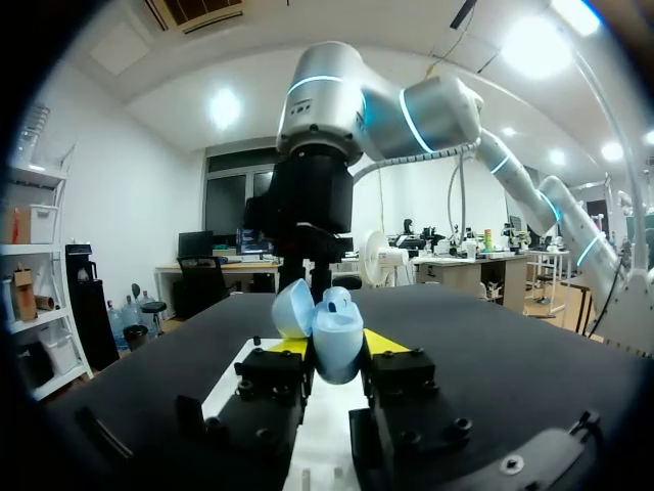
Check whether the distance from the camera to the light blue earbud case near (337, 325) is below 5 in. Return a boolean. true
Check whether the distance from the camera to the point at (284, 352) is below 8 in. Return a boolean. true
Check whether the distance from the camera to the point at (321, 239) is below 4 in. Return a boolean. false
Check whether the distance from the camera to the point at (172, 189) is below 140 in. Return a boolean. true
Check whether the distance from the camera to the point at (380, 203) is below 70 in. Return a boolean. false
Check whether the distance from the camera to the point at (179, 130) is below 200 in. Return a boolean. true
